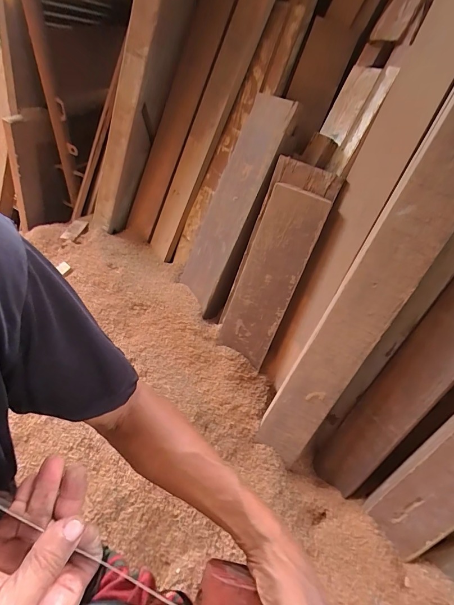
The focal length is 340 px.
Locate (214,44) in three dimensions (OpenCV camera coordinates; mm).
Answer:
(-26, -537, 703)

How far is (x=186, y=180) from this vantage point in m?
0.909

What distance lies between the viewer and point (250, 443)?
793 millimetres

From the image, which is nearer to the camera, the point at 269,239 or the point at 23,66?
the point at 269,239

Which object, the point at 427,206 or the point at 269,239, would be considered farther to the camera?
the point at 269,239

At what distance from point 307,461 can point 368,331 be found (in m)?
0.441

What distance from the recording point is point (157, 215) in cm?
100.5

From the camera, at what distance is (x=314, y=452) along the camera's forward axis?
892 millimetres

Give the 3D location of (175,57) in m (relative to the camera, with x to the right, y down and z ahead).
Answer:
(-0.121, -0.575, 0.795)

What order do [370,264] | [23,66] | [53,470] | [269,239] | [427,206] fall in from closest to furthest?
[53,470] → [427,206] → [370,264] → [269,239] → [23,66]

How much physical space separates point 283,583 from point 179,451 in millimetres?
151

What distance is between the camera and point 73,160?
1.085 meters

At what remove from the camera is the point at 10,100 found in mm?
985

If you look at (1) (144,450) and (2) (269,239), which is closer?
(1) (144,450)

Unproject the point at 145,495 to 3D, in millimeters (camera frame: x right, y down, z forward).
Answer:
(-157, 371, 653)

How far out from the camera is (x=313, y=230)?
70.0 cm

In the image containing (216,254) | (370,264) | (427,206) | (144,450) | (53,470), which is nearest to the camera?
(53,470)

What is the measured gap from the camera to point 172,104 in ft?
2.818

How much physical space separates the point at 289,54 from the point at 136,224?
0.599 metres

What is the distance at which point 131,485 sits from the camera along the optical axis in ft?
2.144

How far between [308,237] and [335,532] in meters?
0.653

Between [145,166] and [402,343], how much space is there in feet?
2.669

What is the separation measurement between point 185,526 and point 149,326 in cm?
43.9
